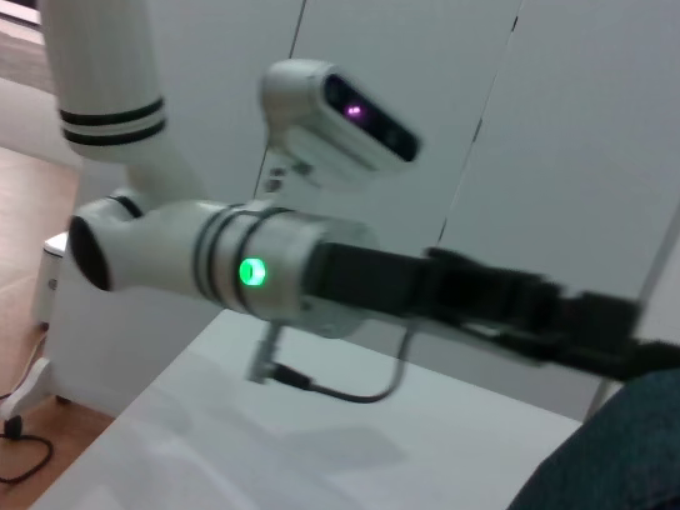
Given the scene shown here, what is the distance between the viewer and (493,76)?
127.3cm

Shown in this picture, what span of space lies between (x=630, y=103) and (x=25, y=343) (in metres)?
1.51

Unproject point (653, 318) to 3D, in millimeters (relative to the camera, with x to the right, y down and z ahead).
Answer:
(513, 104, 1242)

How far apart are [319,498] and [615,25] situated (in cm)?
100.3

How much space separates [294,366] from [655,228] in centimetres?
84.9

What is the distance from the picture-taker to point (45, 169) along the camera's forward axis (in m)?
3.16

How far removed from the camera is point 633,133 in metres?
1.24

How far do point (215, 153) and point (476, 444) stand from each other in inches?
36.51

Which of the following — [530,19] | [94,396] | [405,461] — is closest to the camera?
[405,461]

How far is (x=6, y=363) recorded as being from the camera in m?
1.82

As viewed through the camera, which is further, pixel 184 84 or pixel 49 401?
pixel 49 401

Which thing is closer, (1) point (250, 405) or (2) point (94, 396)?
(1) point (250, 405)

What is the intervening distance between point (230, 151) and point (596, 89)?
25.47 inches

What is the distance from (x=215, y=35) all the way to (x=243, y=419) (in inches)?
38.07

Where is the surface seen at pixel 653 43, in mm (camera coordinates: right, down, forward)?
(496, -336, 1210)

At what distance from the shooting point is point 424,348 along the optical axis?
1.40m

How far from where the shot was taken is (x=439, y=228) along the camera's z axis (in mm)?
1350

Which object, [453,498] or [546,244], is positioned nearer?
[453,498]

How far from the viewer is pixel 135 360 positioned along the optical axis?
1.64 meters

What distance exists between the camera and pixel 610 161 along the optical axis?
126.1 centimetres

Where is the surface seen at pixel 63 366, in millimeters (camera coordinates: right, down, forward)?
(-611, 248, 1685)

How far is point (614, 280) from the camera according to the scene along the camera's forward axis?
129.9 centimetres

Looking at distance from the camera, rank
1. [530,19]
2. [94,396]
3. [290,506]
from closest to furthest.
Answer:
[290,506]
[530,19]
[94,396]
